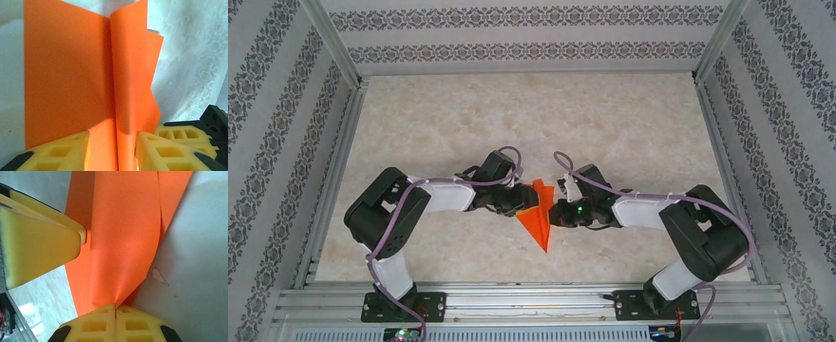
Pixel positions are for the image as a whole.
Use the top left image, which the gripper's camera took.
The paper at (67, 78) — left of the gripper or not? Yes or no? yes
